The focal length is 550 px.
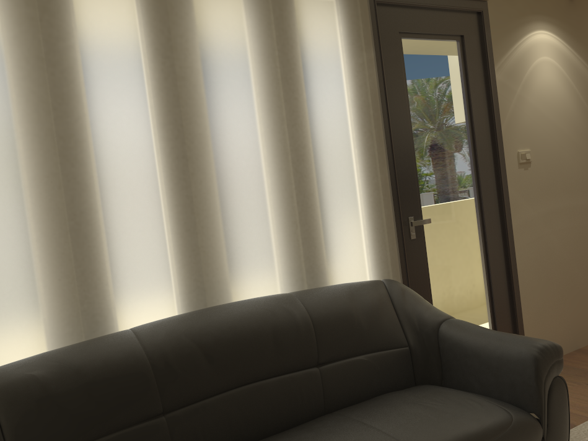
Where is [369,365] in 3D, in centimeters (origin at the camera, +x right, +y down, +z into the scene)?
(34, 64, 245)

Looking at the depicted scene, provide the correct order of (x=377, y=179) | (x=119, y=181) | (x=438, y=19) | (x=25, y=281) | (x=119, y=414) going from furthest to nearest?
(x=438, y=19), (x=377, y=179), (x=119, y=181), (x=25, y=281), (x=119, y=414)

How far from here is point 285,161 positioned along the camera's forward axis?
2777 millimetres

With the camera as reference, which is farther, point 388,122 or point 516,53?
point 516,53

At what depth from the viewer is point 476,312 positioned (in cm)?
355

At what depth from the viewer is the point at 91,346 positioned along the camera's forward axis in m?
2.03

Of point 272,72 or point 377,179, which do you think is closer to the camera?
point 272,72

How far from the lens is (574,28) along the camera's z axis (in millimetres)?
4077

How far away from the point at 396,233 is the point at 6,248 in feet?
6.54

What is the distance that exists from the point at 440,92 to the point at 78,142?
2.21 metres

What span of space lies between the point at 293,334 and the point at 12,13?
1.71 meters

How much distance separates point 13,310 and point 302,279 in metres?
1.32

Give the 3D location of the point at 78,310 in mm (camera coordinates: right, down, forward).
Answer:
(-888, 369, 2261)

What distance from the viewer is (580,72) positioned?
409 centimetres

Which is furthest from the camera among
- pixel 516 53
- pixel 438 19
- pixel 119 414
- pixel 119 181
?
pixel 516 53

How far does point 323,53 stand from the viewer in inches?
115

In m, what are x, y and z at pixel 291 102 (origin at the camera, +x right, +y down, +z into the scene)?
(-0.01, -0.60, 2.80)

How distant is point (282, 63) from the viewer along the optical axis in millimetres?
2784

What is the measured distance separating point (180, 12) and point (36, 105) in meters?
0.78

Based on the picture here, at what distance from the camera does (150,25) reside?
245cm

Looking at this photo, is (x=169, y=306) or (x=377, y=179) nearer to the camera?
(x=169, y=306)

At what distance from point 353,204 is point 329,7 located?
1.07 meters

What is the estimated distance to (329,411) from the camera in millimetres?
2336
